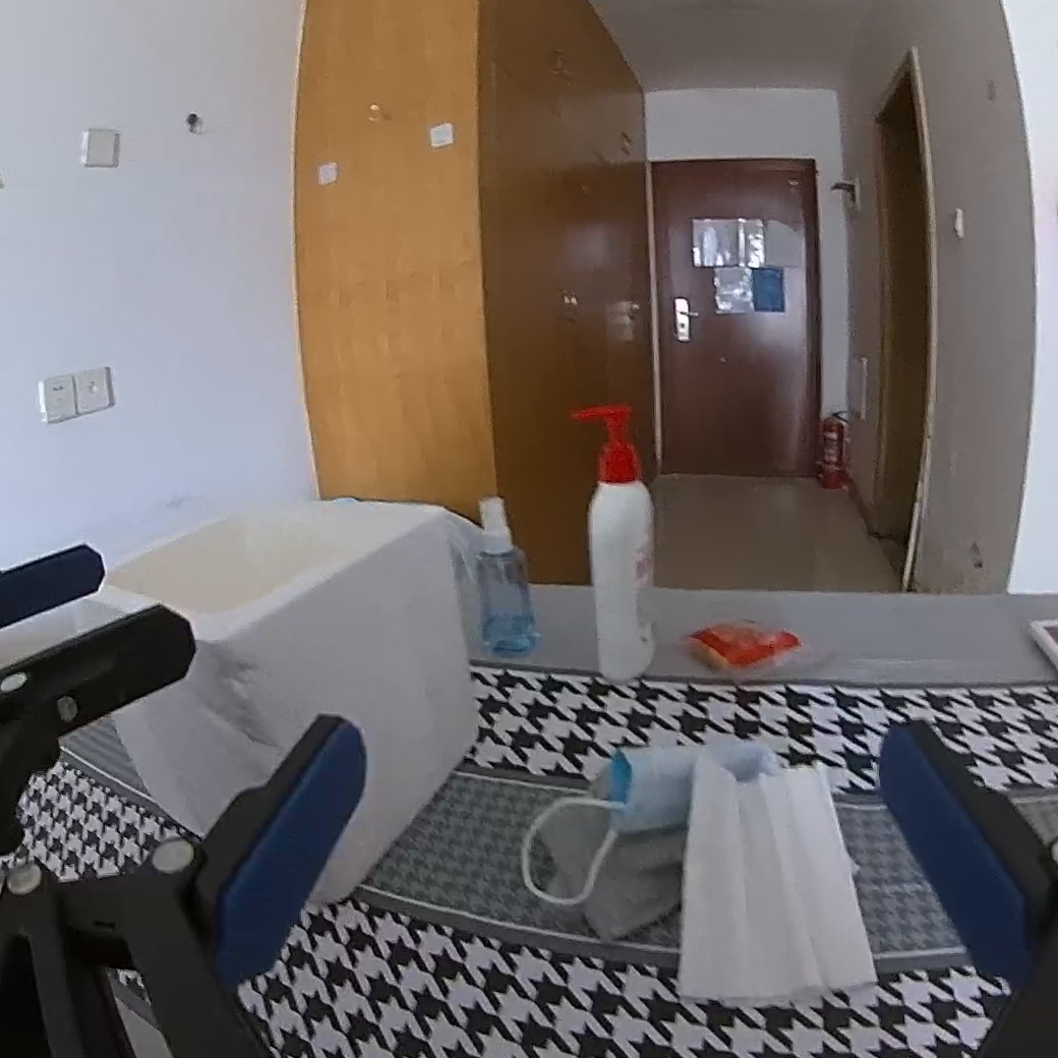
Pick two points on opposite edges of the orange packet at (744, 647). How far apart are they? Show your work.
True size ≈ 8.6 cm
Edge pixels: (689, 647), (799, 647)
Size in the image = 799 - 689 = 110 px
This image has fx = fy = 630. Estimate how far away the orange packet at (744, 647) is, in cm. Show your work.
Depth = focal length × true size / size in the image = 630 × 8.6 / 110 = 49.3 cm
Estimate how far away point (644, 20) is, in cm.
221.4
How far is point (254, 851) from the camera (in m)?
0.067
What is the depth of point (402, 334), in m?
1.471
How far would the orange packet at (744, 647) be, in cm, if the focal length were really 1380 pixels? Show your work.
Depth = focal length × true size / size in the image = 1380 × 8.6 / 110 = 107.9 cm
